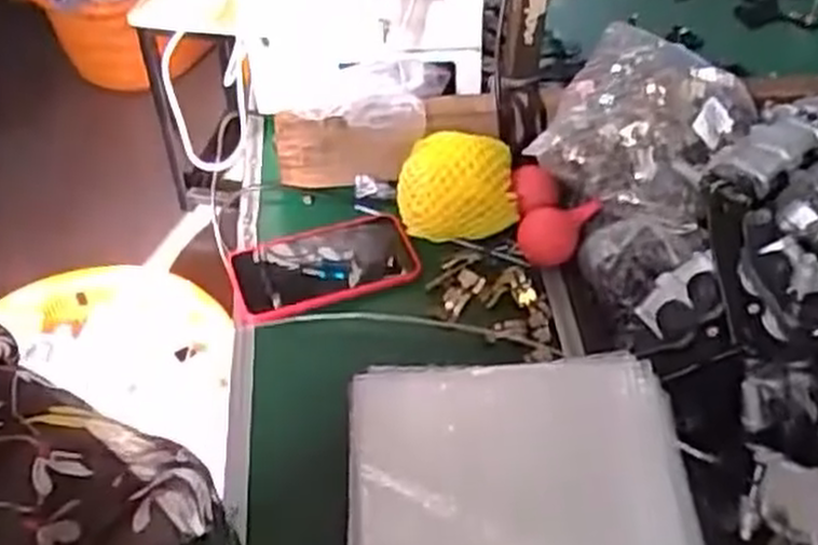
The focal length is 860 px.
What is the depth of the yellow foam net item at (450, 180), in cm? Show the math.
Opposite edges: (396, 195), (514, 195)
Real size: about 10.6 cm
Apparent size = 514 - 396 = 118 px
Depth = focal length * real size / apparent size = 860 * 10.6 / 118 = 77.3 cm
